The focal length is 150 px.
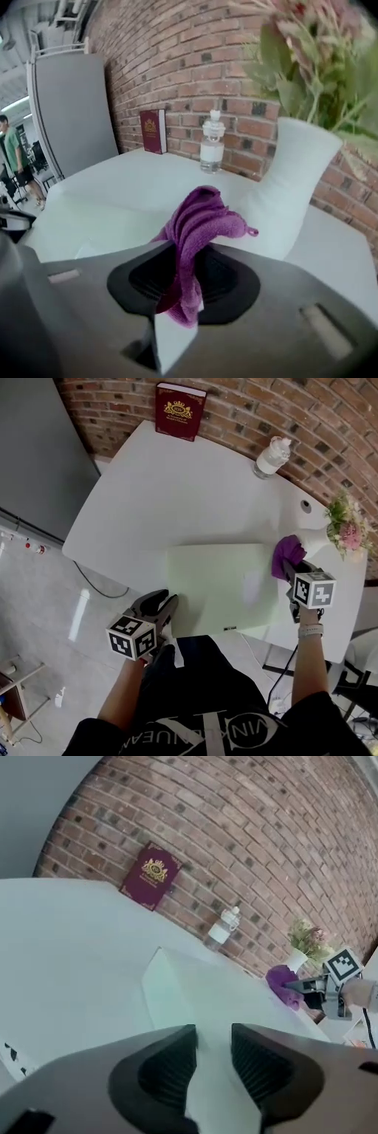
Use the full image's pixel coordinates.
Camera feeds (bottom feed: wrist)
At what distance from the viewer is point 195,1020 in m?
0.11

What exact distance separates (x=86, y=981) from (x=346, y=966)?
1.437 feet

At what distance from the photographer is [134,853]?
55.1 cm

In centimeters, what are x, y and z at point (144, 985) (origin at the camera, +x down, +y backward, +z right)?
(5.4, -19.8, -6.2)

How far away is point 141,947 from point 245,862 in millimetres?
564

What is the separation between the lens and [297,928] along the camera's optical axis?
1.366 ft

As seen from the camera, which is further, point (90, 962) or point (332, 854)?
point (332, 854)

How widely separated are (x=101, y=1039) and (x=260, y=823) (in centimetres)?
82.5

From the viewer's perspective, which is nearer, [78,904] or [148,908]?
[78,904]

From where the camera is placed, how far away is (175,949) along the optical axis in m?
0.40

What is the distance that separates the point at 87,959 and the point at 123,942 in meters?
0.09

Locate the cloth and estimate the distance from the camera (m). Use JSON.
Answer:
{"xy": [282, 981], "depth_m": 0.340}

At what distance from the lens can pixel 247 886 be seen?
23.90 inches

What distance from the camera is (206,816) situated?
0.50 metres

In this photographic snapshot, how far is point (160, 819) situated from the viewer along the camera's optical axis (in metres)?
0.51

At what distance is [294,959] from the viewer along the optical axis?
0.41 meters

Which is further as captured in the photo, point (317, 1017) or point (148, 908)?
point (317, 1017)

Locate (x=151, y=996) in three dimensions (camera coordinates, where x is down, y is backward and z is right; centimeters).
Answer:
(5.8, -16.6, -4.5)
